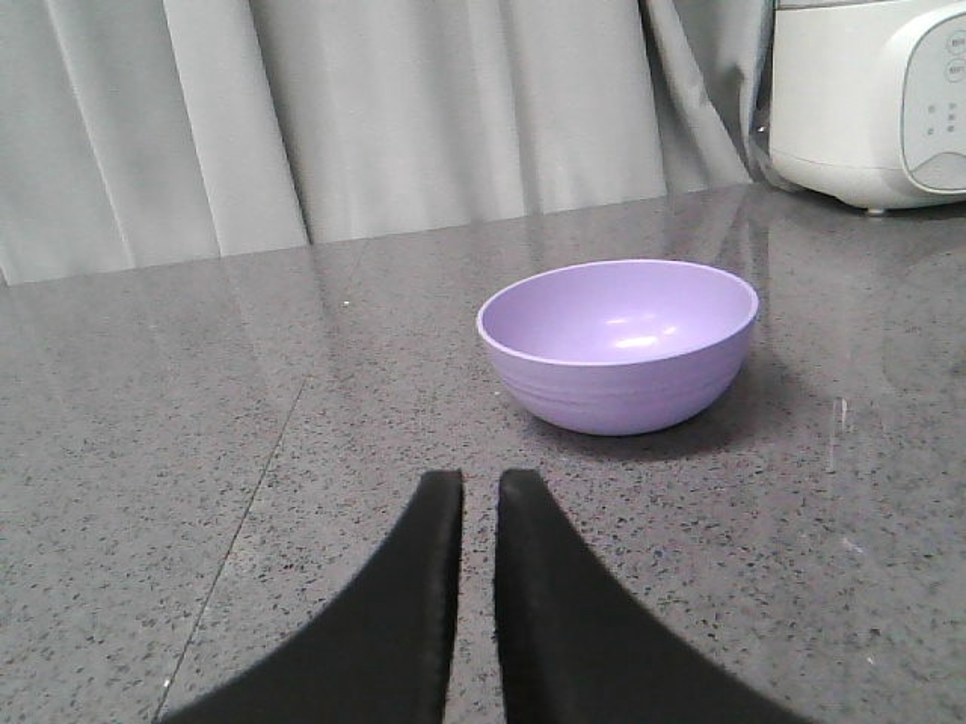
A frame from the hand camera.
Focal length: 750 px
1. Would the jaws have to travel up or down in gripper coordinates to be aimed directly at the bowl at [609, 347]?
down
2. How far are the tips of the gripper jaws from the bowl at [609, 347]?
11.9 inches
